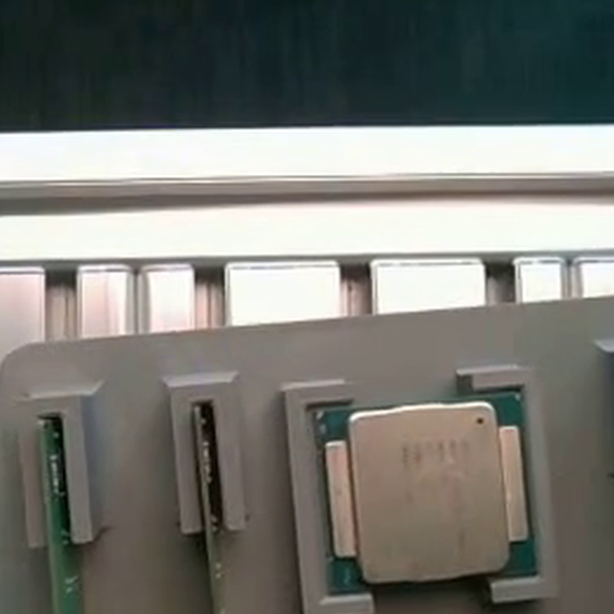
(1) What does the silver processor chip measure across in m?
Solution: 0.038
